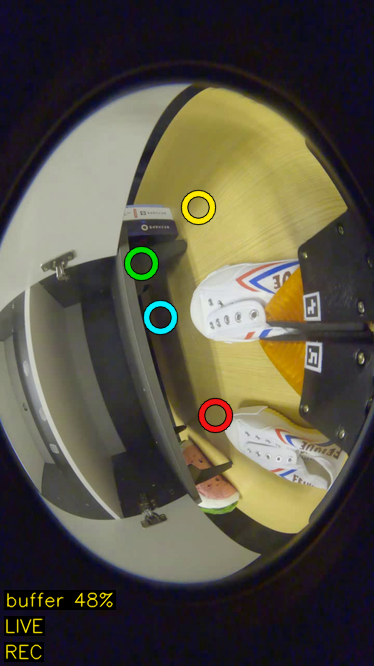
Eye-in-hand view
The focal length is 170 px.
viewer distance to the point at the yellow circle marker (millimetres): 203
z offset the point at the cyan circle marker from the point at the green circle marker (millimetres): 223
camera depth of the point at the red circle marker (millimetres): 316
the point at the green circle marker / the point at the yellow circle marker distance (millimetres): 134
